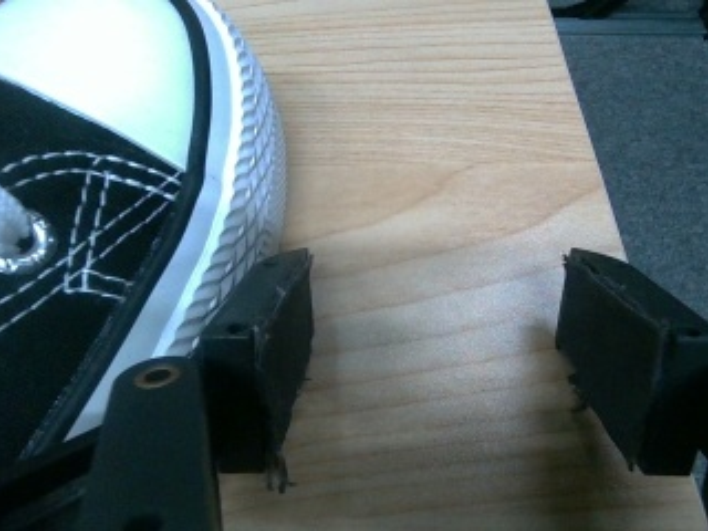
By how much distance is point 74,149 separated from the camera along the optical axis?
0.279 ft

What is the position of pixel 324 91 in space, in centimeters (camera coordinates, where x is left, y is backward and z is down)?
(0.9, -15.1, -5.4)

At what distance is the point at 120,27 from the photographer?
0.10 meters

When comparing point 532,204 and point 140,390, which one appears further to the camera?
point 532,204

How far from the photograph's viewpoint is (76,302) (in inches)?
3.04

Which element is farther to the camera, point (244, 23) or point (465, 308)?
point (244, 23)

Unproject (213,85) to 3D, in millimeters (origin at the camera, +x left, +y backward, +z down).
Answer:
(28, -98, -36)

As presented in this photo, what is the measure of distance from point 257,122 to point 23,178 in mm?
43

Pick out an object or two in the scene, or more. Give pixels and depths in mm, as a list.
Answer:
- sneaker (87, 222): 81 mm

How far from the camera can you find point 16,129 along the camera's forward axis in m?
0.08

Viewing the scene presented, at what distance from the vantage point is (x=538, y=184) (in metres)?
0.13

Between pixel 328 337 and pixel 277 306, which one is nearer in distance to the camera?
pixel 277 306

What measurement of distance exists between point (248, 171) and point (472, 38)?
104 millimetres

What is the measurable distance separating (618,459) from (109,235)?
0.10 metres

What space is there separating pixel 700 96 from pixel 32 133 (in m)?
1.11

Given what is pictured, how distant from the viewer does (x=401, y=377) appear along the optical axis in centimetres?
10.5

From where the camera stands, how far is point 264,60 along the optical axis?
0.526 ft

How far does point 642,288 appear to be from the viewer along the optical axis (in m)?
0.07
